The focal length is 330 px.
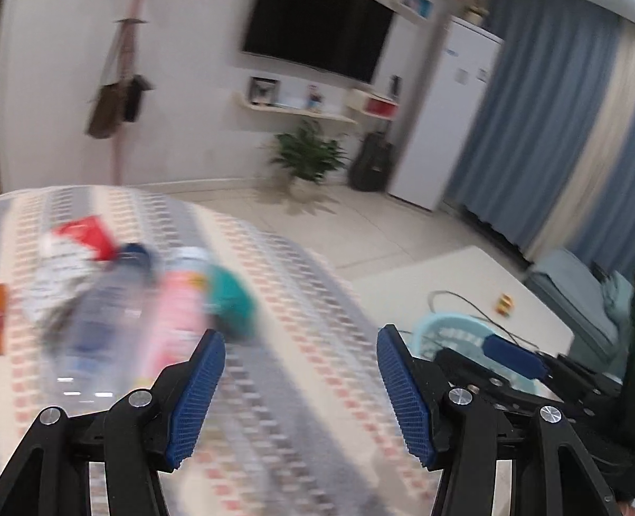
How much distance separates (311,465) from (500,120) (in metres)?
3.00

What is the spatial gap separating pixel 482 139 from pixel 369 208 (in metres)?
1.27

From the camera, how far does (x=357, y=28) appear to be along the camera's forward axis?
175.8cm

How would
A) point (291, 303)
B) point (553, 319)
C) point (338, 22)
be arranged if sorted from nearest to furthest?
point (291, 303) < point (553, 319) < point (338, 22)

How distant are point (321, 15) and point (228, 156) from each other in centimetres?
108.2

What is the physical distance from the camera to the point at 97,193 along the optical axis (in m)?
0.34

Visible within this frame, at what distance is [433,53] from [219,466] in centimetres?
310.4

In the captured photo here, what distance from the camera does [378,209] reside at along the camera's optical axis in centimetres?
250.3

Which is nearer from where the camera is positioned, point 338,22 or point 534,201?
point 338,22

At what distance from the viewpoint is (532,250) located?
2.33 meters

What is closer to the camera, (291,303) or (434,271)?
(291,303)

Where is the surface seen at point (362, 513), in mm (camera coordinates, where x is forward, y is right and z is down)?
(177, 34, 181)

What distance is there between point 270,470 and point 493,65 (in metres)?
2.86

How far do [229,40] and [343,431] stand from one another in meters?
1.87

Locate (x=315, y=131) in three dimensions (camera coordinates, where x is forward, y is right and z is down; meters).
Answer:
(2.123, -0.009, -0.870)

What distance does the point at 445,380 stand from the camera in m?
0.09

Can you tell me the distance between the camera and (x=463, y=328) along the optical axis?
541 millimetres

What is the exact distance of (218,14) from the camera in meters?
1.31

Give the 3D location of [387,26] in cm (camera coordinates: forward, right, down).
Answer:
(186.0, 52.0, -165.0)

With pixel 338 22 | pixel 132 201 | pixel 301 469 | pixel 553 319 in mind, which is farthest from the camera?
pixel 338 22

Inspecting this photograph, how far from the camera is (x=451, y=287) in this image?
111.6cm

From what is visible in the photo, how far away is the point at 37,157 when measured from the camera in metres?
1.17

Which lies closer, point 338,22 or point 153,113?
point 153,113
